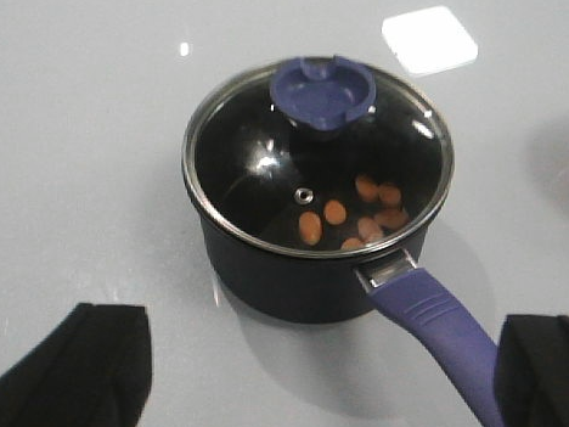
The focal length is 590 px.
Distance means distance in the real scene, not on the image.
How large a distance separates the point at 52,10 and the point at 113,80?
0.140 metres

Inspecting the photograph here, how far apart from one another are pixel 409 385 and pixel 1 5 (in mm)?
564

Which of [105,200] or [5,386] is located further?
[105,200]

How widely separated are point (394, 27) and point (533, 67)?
14.8 cm

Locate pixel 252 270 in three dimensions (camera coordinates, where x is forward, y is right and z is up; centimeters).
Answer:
(36.7, -2.0, -3.5)

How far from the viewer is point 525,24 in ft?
2.076

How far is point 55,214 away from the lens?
470 mm

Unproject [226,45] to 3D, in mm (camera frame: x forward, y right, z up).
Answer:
(607, -58, 169)

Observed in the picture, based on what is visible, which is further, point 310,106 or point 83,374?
point 310,106

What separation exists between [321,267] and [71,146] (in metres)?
0.284

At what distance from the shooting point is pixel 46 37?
61.4cm

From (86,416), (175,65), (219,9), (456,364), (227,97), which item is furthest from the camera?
(219,9)

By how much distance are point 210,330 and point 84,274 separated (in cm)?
10.3

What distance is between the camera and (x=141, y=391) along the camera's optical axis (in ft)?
0.328

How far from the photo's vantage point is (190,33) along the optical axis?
2.034 feet

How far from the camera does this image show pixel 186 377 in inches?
15.15

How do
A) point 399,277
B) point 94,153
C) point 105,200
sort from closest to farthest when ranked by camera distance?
point 399,277, point 105,200, point 94,153

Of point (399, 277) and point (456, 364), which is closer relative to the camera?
point (456, 364)

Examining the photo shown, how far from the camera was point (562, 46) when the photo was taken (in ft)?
1.995

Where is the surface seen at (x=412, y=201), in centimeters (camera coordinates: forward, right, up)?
(36.0, 7.8, 0.7)

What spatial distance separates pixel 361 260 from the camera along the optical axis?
1.102ft

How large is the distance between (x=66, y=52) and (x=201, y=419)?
396mm

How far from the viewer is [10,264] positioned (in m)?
0.441
